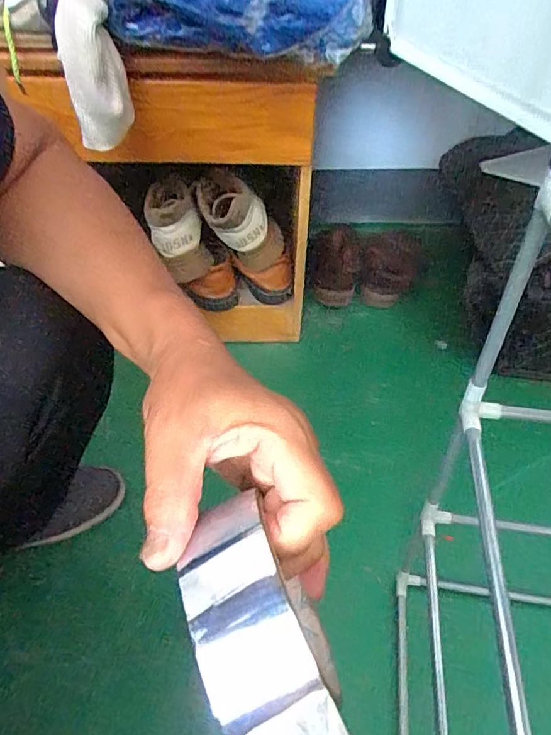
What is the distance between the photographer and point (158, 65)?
0.615 m

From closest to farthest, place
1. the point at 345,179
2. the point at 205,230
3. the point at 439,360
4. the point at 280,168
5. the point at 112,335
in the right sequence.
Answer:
1. the point at 112,335
2. the point at 280,168
3. the point at 205,230
4. the point at 439,360
5. the point at 345,179

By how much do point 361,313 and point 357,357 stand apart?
0.107 m

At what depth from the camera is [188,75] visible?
24.30 inches

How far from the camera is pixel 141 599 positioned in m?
0.631

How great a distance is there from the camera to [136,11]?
1.656 ft

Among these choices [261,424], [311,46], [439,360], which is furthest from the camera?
[439,360]

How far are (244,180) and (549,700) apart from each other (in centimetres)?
78.9

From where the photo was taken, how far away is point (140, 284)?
11.86 inches

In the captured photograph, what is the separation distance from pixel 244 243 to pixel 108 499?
1.469 ft

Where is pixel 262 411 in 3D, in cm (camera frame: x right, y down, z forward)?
(-0.6, 2.1, 23.3)

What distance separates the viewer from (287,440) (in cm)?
22.4

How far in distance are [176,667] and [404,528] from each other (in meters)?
0.337

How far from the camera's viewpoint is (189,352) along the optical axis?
26.7cm

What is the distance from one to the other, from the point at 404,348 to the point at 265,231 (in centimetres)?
36.5

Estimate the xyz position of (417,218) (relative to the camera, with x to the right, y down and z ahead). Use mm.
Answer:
(356, -372, 1238)

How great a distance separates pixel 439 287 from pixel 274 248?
0.377 m

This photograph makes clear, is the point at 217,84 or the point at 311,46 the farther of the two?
the point at 217,84

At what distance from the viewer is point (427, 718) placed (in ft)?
1.730

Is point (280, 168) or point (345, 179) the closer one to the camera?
point (280, 168)

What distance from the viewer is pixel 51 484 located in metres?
0.668

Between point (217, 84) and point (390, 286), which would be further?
point (390, 286)

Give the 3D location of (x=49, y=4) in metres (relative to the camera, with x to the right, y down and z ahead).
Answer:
(-0.245, -0.393, 0.537)
